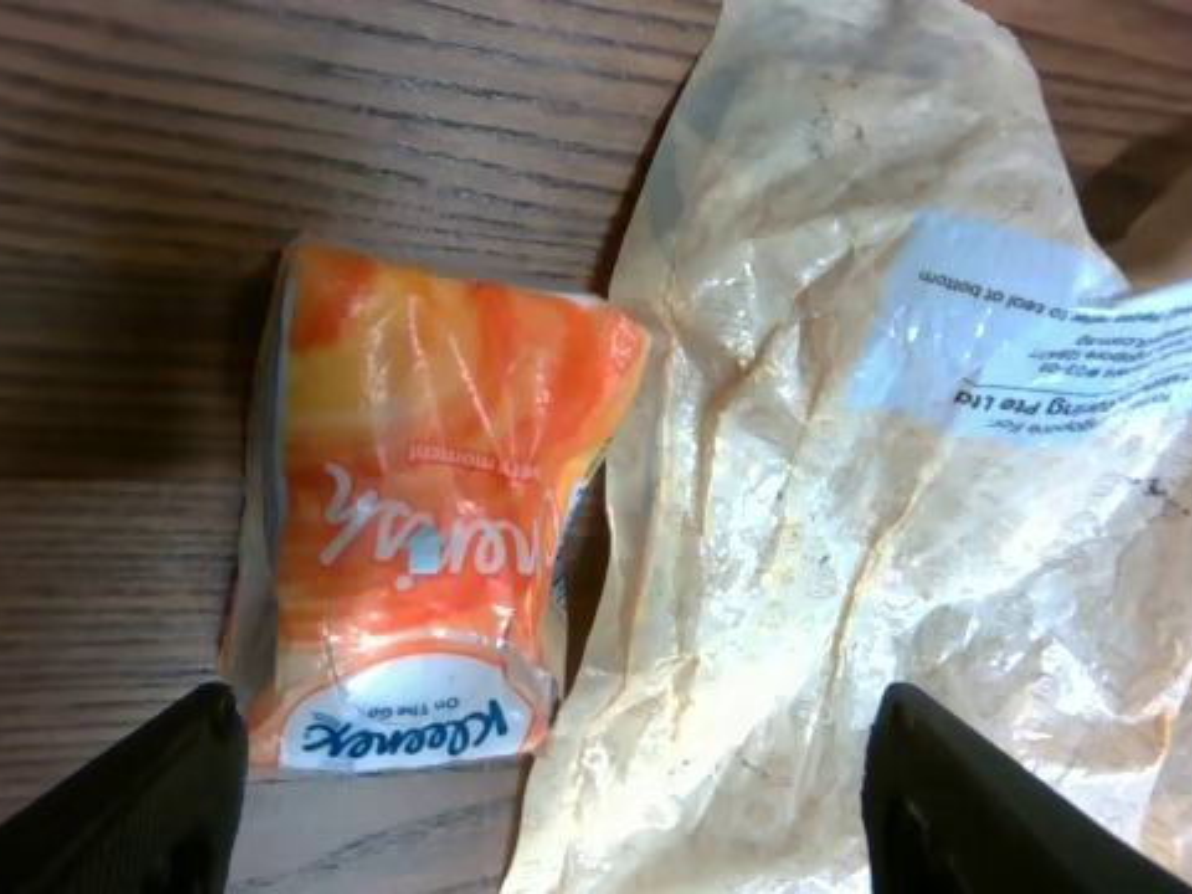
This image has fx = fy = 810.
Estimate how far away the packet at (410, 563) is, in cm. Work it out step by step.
Actual size ≈ 7.0 cm
Edges: (371, 768), (466, 281)
Size in pixels = √((466 − 371)² + (768 − 281)²) = 496 px
Depth = focal length × actual size ÷ size in pixels = 810 × 7.0 ÷ 496 = 11.4 cm
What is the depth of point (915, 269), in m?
0.116
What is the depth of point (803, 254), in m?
0.122
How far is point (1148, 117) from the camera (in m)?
0.158
